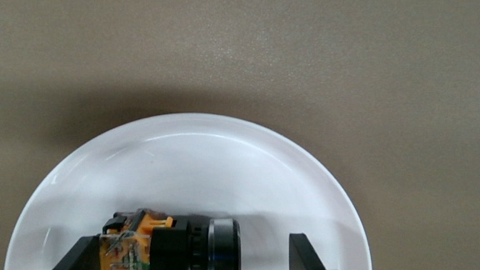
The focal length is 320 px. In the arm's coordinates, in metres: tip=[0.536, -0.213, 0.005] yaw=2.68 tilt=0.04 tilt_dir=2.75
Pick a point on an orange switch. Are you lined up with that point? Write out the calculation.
Orange switch: at (167, 257)
Where the gripper would land: (193, 240)
Error right in the picture: about -0.013 m
Error up in the picture: about -0.002 m
Picture right, in the arm's axes = (cos(yaw), sin(yaw)) = (cos(2.68), sin(2.68)) = (-0.895, 0.445)
Picture up, in the arm's axes = (-sin(yaw), cos(yaw)) = (-0.445, -0.895)
Move = error right * picture right + error up * picture up = -0.013 * (-0.895, 0.445) + (-0.002) * (-0.445, -0.895) = (0.013, -0.004) m
Target = tip + move = (0.536, -0.213) + (0.013, -0.004) = (0.549, -0.217) m
Distance to move = sqrt(0.013^2 + (-0.004)^2) = 0.014 m
Lined up (within 0.02 m)? 0.014 < 0.02, so yes
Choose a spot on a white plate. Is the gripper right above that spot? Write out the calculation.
White plate: at (188, 163)
Where the gripper would land: (193, 240)
Error right in the picture: about -0.002 m
Error up in the picture: about 0.038 m
Picture right, in the arm's axes = (cos(yaw), sin(yaw)) = (cos(2.68), sin(2.68)) = (-0.895, 0.445)
Picture up, in the arm's axes = (-sin(yaw), cos(yaw)) = (-0.445, -0.895)
Move = error right * picture right + error up * picture up = -0.002 * (-0.895, 0.445) + 0.038 * (-0.445, -0.895) = (-0.015, -0.035) m
Target = tip + move = (0.536, -0.213) + (-0.015, -0.035) = (0.521, -0.248) m
Distance to move = sqrt((-0.015)^2 + (-0.035)^2) = 0.038 m
Lined up (within 0.02 m)? 0.038 >= 0.02, so no
